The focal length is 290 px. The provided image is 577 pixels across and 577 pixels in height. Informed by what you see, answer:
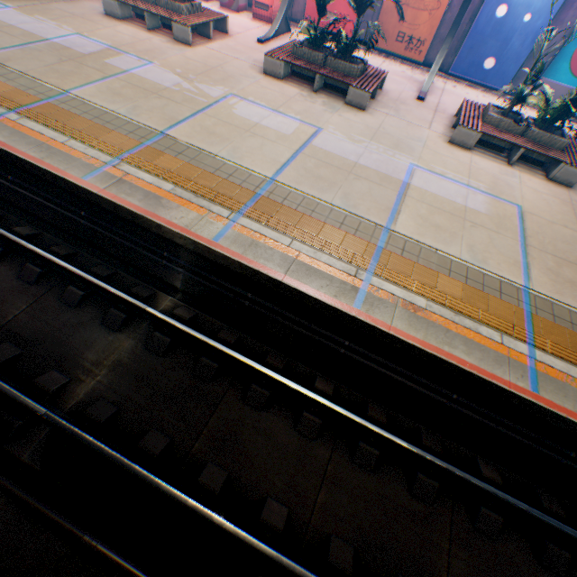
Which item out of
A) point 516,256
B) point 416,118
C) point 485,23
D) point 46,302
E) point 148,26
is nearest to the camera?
point 46,302

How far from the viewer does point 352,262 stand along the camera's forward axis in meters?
5.56

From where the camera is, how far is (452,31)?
1139cm

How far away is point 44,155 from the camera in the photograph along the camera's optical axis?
5.99m

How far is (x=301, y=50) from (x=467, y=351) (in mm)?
10918

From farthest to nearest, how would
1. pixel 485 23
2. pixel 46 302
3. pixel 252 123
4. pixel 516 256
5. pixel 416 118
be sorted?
pixel 485 23
pixel 416 118
pixel 252 123
pixel 516 256
pixel 46 302

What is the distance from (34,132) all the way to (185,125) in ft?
10.6

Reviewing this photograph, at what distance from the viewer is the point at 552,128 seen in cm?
941

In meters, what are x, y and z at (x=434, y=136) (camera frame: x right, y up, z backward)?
(4.85, 5.06, -9.60)

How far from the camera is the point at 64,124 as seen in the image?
6.67 metres

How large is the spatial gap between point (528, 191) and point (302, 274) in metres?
7.88

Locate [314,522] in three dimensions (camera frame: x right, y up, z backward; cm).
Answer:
(37, -336, -414)

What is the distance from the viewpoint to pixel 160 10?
10.9 metres

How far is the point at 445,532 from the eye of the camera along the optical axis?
432 centimetres

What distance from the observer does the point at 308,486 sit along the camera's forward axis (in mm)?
4387

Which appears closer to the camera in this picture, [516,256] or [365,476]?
[365,476]

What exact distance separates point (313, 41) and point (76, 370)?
12.0 metres

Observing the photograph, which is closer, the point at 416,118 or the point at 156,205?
the point at 156,205

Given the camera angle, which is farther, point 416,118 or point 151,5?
point 151,5

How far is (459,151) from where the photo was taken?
9.26 m

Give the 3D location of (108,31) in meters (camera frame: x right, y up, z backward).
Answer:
(-6.50, 9.31, -10.43)

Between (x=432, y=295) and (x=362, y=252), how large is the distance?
151 cm

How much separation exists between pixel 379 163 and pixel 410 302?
15.1 ft
